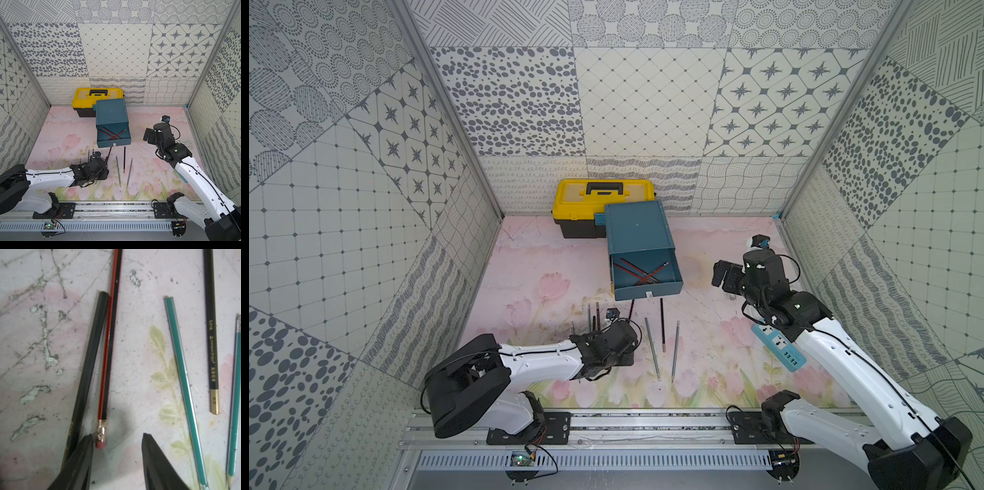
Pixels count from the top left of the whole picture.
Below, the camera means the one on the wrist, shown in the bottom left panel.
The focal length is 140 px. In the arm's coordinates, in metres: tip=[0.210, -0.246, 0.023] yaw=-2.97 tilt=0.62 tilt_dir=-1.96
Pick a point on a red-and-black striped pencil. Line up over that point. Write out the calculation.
Red-and-black striped pencil: at (109, 353)
Where the gripper would land: (112, 436)
Gap right in the picture ≈ -0.005 m
Gap up in the picture ≈ 0.060 m
Picture right, in the arm's axes = (cos(yaw), sin(yaw)) = (cos(-2.97), sin(-2.97)) = (-0.985, -0.171)
Picture up, in the arm's axes = (-sin(yaw), cos(yaw)) = (0.171, -0.985)
Move = gap right · picture right + gap up · picture up = -0.005 · (-0.985, -0.171) + 0.060 · (0.171, -0.985) = (0.015, -0.058) m
Target = tip + move = (0.210, -0.246) + (0.015, -0.058) = (0.225, -0.304) m
Length of the move = √(0.015² + (-0.058)²) = 0.060 m
Lined up to begin with (within 0.02 m)? 0.060 ≥ 0.02, so no
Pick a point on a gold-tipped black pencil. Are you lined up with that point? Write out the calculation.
Gold-tipped black pencil: at (211, 342)
Where the gripper would land: (112, 436)
Gap right in the picture ≈ 0.103 m
Gap up in the picture ≈ 0.073 m
Picture right, in the arm's axes = (cos(yaw), sin(yaw)) = (cos(-2.97), sin(-2.97)) = (-0.985, -0.171)
Picture up, in the arm's axes = (-sin(yaw), cos(yaw)) = (0.171, -0.985)
Move = gap right · picture right + gap up · picture up = 0.103 · (-0.985, -0.171) + 0.073 · (0.171, -0.985) = (-0.089, -0.090) m
Target = tip + move = (0.210, -0.246) + (-0.089, -0.090) = (0.121, -0.336) m
Length of the move = √((-0.089)² + (-0.090)²) = 0.127 m
Lined up (within 0.02 m)? 0.127 ≥ 0.02, so no
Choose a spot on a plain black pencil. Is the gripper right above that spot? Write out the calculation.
Plain black pencil: at (88, 365)
Where the gripper would land: (112, 436)
Gap right in the picture ≈ -0.021 m
Gap up in the picture ≈ 0.051 m
Picture right, in the arm's axes = (cos(yaw), sin(yaw)) = (cos(-2.97), sin(-2.97)) = (-0.985, -0.171)
Picture up, in the arm's axes = (-sin(yaw), cos(yaw)) = (0.171, -0.985)
Move = gap right · picture right + gap up · picture up = -0.021 · (-0.985, -0.171) + 0.051 · (0.171, -0.985) = (0.029, -0.047) m
Target = tip + move = (0.210, -0.246) + (0.029, -0.047) = (0.239, -0.293) m
Length of the move = √(0.029² + (-0.047)²) = 0.055 m
Lined up (within 0.02 m)? 0.055 ≥ 0.02, so no
